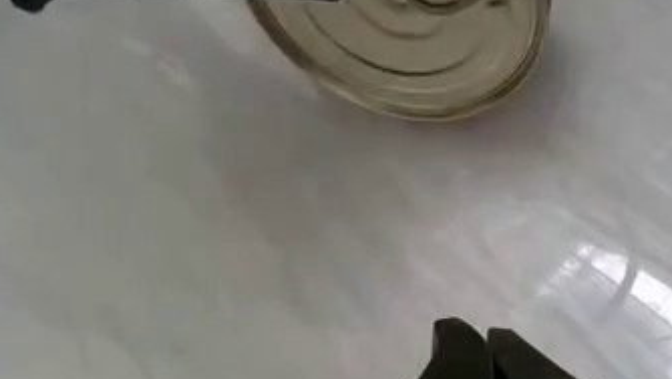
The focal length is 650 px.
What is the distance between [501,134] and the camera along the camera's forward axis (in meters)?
0.202

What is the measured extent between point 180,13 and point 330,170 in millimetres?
108

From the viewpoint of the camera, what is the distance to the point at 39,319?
241 millimetres

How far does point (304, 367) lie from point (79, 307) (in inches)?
3.58

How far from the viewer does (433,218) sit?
0.650ft

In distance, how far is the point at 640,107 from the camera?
18.7 cm

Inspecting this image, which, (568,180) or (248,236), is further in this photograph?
(248,236)

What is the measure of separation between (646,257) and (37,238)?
0.215 meters

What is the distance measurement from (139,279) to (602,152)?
0.158m

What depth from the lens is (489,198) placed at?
7.63 inches

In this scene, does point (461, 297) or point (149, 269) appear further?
point (149, 269)

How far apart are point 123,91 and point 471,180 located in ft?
0.493

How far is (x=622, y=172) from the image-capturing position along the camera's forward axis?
181mm

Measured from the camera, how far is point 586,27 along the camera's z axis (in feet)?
0.677

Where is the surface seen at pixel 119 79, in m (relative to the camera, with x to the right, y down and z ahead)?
(-0.085, -0.043, 0.279)

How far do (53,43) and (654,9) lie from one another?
0.806 feet

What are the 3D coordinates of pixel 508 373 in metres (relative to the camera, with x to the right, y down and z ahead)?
(0.022, 0.024, 0.081)

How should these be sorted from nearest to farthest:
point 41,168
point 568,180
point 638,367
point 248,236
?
point 638,367, point 568,180, point 248,236, point 41,168

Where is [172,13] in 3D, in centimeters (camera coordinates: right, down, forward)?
(-6.6, -7.1, 28.3)

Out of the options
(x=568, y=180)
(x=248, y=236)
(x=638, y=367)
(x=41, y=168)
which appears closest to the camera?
(x=638, y=367)

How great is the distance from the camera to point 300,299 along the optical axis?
204 mm

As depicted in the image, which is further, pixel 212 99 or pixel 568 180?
pixel 212 99

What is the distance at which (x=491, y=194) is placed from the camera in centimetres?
19.4
